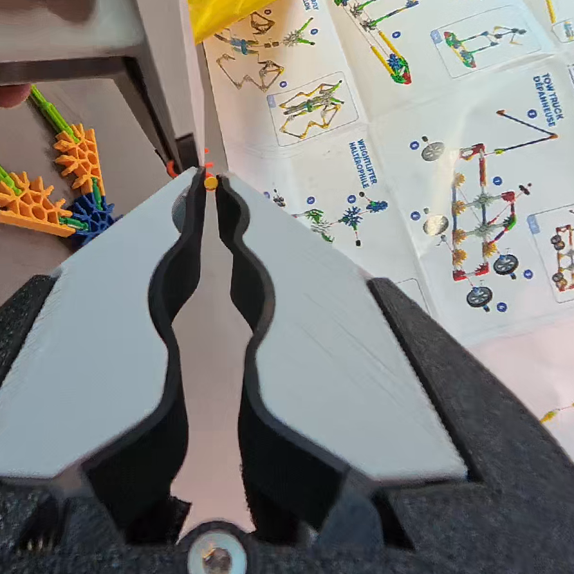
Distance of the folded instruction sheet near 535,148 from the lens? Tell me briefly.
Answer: Estimated at 40.6 cm.
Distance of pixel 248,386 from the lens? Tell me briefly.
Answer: Estimated at 7.7 cm.
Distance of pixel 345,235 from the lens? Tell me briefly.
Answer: Estimated at 41.3 cm.
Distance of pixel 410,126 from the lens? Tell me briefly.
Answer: Estimated at 41.3 cm.
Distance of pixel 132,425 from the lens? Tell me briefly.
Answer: Estimated at 6.9 cm.
